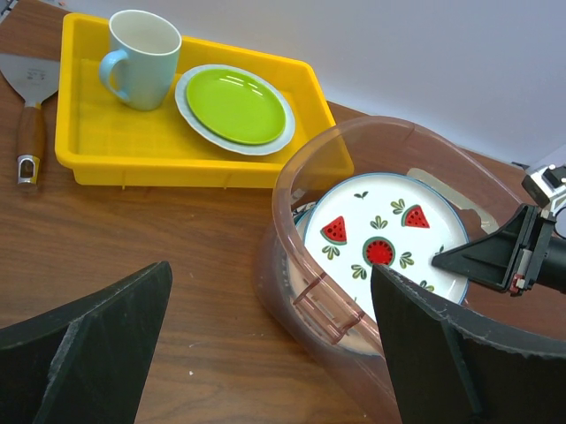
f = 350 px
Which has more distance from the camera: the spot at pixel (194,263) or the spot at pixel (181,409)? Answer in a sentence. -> As for the spot at pixel (181,409) and the spot at pixel (194,263), the farther away is the spot at pixel (194,263).
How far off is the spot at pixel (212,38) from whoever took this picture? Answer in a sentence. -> The spot at pixel (212,38) lies at roughly 59.8 cm from the camera.
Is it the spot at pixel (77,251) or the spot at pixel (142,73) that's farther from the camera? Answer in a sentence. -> For the spot at pixel (77,251) versus the spot at pixel (142,73), the deeper object is the spot at pixel (142,73).
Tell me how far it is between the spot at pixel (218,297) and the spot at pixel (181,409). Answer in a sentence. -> The straight-line distance between the spot at pixel (218,297) and the spot at pixel (181,409) is 11.5 cm.
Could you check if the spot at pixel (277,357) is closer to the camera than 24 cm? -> No.
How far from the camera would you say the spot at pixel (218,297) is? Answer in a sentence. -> The camera depth at the spot at pixel (218,297) is 39.1 cm.
